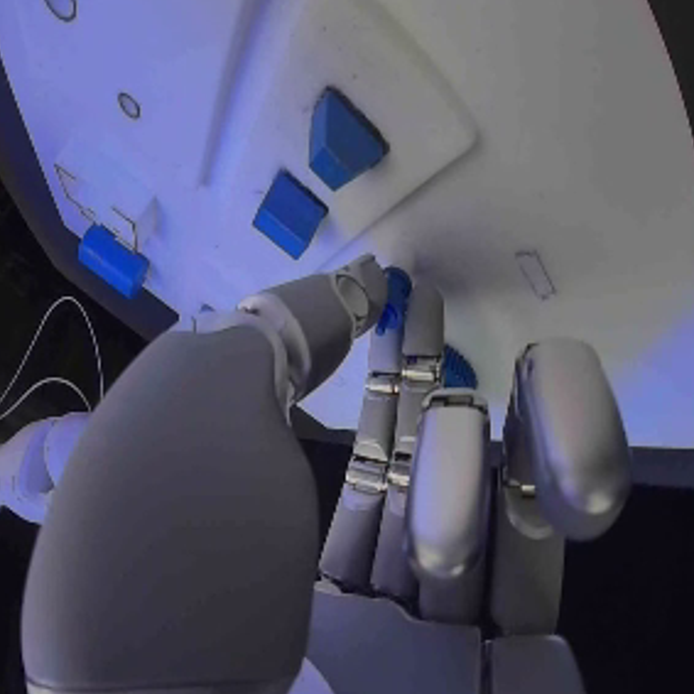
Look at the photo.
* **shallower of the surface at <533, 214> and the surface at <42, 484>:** the surface at <533, 214>
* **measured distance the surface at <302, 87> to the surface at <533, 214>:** 0.08 metres
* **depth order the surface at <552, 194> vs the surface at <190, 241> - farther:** the surface at <190, 241>
